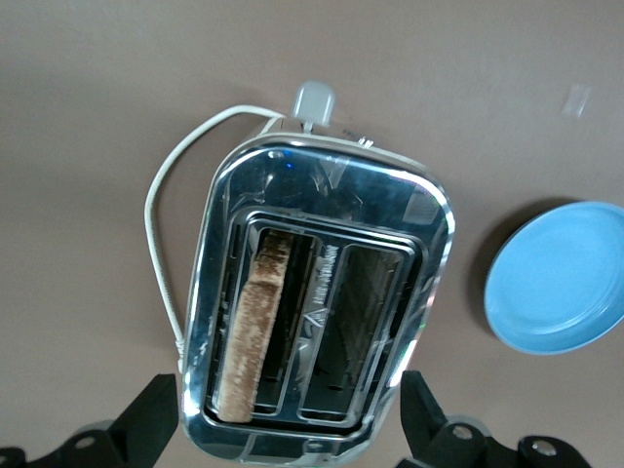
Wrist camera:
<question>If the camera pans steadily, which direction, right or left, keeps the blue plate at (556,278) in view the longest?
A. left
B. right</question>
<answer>B</answer>
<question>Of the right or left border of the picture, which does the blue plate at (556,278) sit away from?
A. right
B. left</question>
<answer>B</answer>
